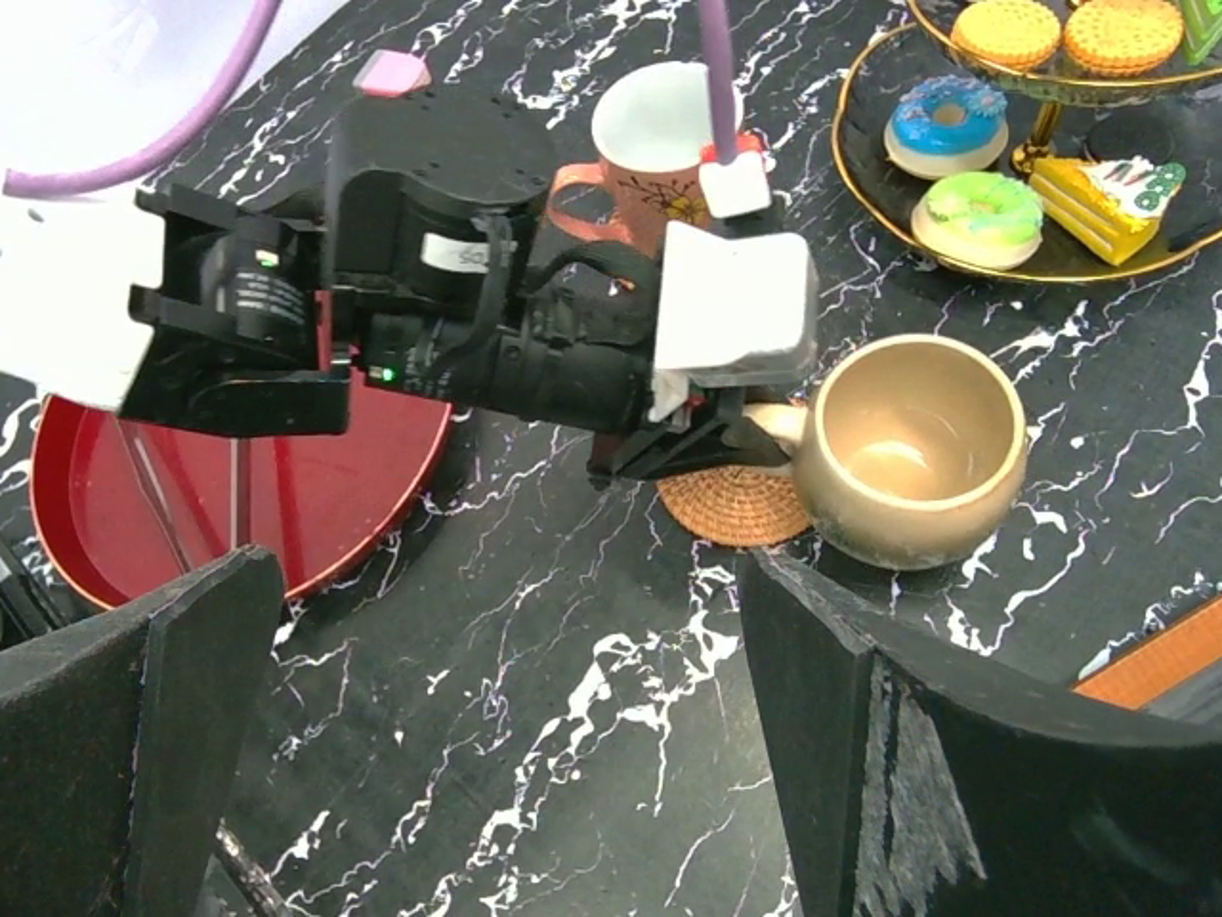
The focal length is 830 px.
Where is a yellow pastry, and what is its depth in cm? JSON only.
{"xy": [1014, 42], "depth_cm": 39.6}
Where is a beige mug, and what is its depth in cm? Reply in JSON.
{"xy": [907, 438], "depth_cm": 41.1}
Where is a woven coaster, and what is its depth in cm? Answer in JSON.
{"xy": [734, 505], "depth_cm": 45.0}
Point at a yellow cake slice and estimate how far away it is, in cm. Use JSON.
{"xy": [1104, 199], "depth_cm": 45.0}
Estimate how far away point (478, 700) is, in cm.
44.1
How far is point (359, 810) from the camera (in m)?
0.429
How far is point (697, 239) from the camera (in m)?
0.263
